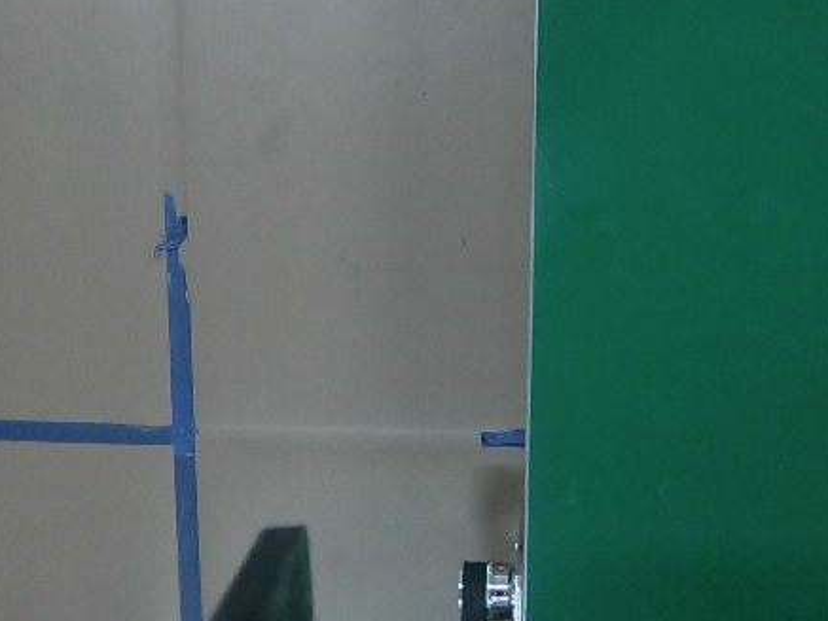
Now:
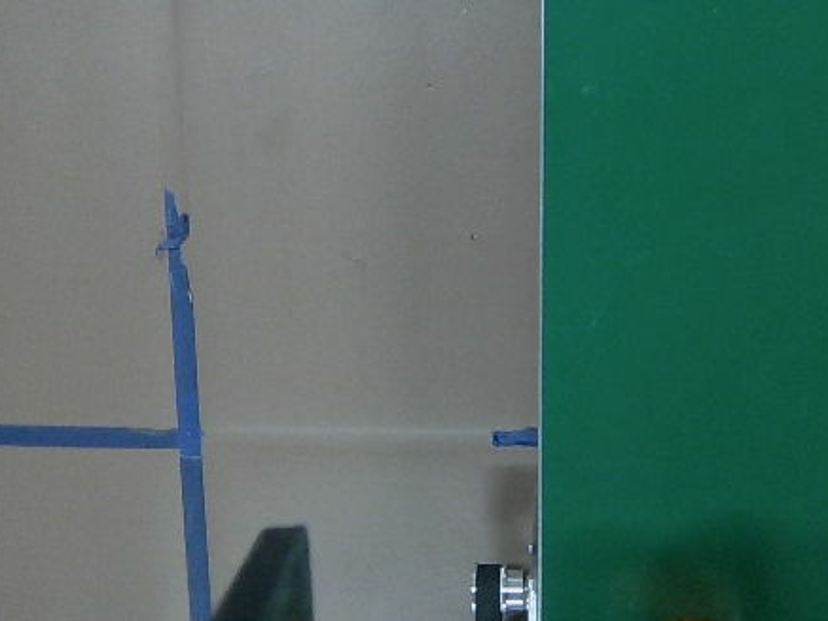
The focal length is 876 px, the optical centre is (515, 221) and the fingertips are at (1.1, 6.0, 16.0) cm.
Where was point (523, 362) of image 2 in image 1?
[512, 364]
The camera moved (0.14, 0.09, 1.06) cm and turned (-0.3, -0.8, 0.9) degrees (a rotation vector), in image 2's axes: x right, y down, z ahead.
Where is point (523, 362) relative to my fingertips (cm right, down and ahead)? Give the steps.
In image 1: (512, 364)
Lens distortion: small
With the camera's turn undone = (512, 364) rotated by (0.3, 0.8, -0.9) degrees = (526, 359)
Shift in x = 526 − 523 = 3 px, too small to triangulate
Estimated depth ≈ 38.7 cm
Right of the camera = (x − centre x) × depth ÷ focal length = (523 − 515) × 38.7 ÷ 876 = 0.4 cm
Down from the camera = (y − centre y) × depth ÷ focal length = (362 − 221) × 38.7 ÷ 876 = 6.2 cm
Offset = (right, down, depth) − fingertips = (0.4, 6.2, 38.7) − (1.1, 6.0, 16.0) = (-0.7, 0.2, 22.7) cm
Between the fingers? no
